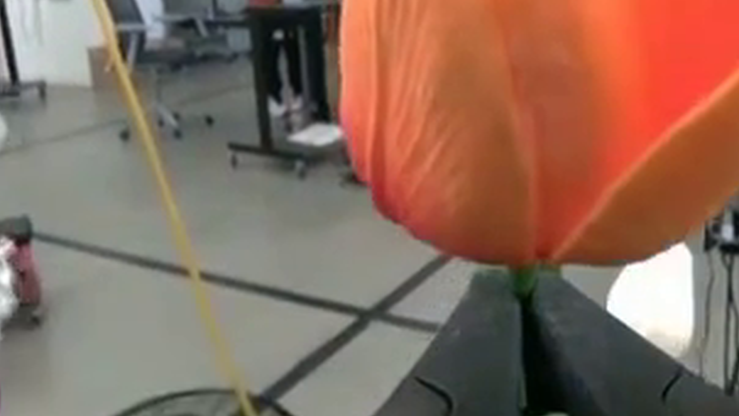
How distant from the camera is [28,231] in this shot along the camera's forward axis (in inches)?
115.78

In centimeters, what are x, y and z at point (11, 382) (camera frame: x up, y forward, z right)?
(-54.3, 261.1, -111.5)

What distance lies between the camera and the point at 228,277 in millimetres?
3170

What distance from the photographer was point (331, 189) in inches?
157.94

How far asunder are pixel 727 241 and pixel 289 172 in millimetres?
3387

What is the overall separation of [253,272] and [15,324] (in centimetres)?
85.5

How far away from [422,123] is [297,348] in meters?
2.594

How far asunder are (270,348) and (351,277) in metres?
0.526

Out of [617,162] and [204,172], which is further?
[204,172]

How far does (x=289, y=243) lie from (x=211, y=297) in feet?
1.625

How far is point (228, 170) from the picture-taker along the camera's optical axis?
14.611 ft

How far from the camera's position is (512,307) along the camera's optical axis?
9.3 centimetres

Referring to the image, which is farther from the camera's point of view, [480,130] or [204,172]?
[204,172]

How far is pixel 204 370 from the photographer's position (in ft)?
8.432

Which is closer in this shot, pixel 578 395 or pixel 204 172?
pixel 578 395

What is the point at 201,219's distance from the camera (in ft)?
12.458

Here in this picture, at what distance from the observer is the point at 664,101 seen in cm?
8.7

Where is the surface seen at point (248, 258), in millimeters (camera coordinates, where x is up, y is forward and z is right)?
(-201, 3328, -488)

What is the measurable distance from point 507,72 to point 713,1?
0.083 feet

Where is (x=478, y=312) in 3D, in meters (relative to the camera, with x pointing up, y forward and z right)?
(-0.012, 0.092, 0.013)

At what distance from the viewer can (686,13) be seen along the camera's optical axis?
0.283 ft
